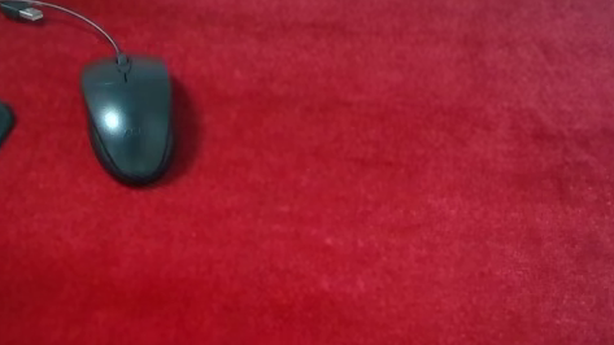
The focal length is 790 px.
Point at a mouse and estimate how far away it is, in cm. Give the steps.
Location: (127, 88)
Edges: (90, 125), (170, 115)
Apparent size = sqrt((170 - 90)^2 + (125 - 115)^2) = 81 px
True size: about 4.8 cm
Depth = focal length * true size / apparent size = 790 * 4.8 / 81 = 46.8 cm
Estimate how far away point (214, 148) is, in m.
0.508
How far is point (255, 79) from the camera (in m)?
0.554
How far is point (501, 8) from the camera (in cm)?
62.3
